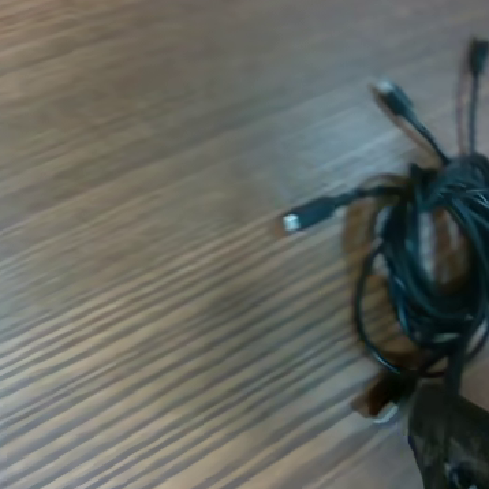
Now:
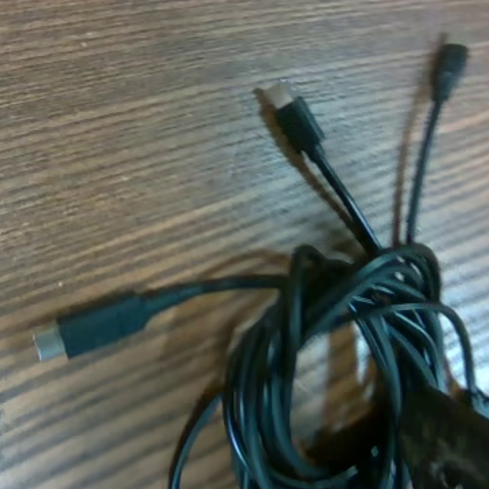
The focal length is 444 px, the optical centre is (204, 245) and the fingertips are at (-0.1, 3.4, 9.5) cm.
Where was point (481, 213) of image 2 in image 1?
out of view
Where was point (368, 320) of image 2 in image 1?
[456, 205]
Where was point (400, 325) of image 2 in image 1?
[474, 205]
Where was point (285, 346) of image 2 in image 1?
[415, 209]
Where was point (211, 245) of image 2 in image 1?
[357, 172]
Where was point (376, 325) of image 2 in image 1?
[461, 207]
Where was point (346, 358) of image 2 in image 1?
[444, 236]
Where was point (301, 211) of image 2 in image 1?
[403, 150]
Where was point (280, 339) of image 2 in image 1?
[411, 206]
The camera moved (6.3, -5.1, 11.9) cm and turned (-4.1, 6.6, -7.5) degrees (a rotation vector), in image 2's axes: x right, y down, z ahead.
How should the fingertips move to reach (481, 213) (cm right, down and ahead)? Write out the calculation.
Same point in image 1: out of view, so can't triangulate
Depth by eye ≈ 18.7 cm
Right of the camera = (x - centre x) * depth / focal length = (481 - 204) * 18.7 / 444 = 11.7 cm
Down from the camera = (y - centre y) * depth / focal length = (213 - 245) * 18.7 / 444 = -1.3 cm
Offset = (right, down, depth) - fingertips = (11.7, -1.3, 18.7) - (-0.1, 3.4, 9.5) = (11.8, -4.7, 9.2) cm
If I closed now, would that point be between the fingertips? no
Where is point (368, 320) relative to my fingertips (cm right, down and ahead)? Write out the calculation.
Same point in image 1: (456, 205)
Lens distortion: small
Corrected for the turn = (456, 205) rotated by (4.1, -6.6, 7.5) degrees = (399, 204)
Disparity in y = 204 - 320 = -116 px
Pixels from centre = 204 - 245 = -41 px
Depth = (focal length * move down - pixels from centre * move ahead) / disparity = (444 * (-5.1) - (-41) * 11.9) / (-116) = (-2264.4 - (-487.9)) / (-116) = -1776.5 / (-116) = 15.3 cm
Right of the camera = (x - centre x) * depth / focal length = (368 - 204) * 15.3 / 444 = 5.7 cm
Down from the camera = (y - centre y) * depth / focal length = (320 - 245) * 15.3 / 444 = 2.6 cm
Offset = (right, down, depth) - fingertips = (5.7, 2.6, 15.3) - (-0.1, 3.4, 9.5) = (5.8, -0.8, 5.8) cm
If I closed now, would that point be between the fingertips? no
